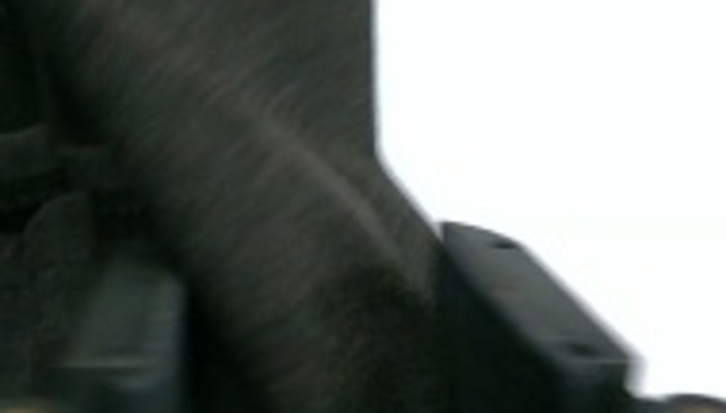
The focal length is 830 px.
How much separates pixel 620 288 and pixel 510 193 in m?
0.047

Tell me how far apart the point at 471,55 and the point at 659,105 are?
72 mm

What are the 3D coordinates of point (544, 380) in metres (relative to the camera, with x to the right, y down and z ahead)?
(0.016, 0.016, 0.077)

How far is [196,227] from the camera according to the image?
10.9 cm

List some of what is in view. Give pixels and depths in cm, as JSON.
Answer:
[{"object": "cloth", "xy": [277, 158], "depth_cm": 11.8}]

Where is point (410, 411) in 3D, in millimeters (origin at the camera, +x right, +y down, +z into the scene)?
(6, 28, 114)

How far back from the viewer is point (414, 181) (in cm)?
26.7

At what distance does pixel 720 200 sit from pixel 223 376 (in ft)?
0.810

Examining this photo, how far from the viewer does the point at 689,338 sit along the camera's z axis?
28.3 cm

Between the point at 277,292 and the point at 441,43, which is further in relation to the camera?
the point at 441,43

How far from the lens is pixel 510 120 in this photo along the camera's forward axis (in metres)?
0.288

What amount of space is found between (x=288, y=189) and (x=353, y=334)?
22 mm

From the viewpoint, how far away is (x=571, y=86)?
0.990ft

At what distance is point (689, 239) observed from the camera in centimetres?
29.7

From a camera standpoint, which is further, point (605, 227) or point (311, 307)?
point (605, 227)

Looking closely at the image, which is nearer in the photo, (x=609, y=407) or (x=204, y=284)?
(x=609, y=407)

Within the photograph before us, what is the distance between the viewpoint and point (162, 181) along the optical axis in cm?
11.0

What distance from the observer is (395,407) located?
114 millimetres
